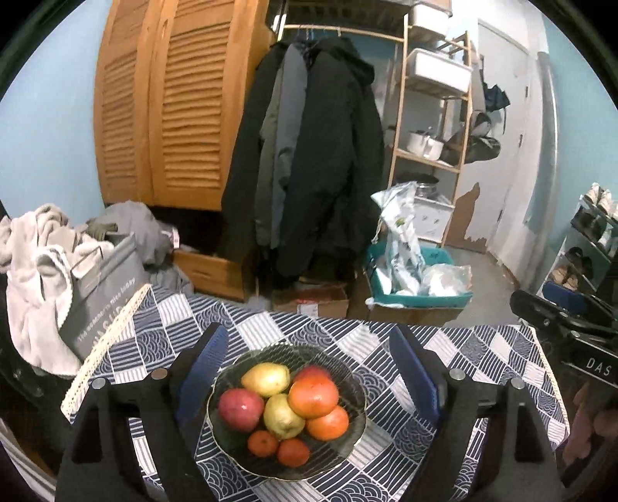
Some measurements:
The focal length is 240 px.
- line length point (494,288) to point (408,168) (m): 1.090
- Euclidean distance point (378,94) to point (477,267) (m): 1.423
- farther from viewpoint point (477,267) vs point (408,168): point (477,267)
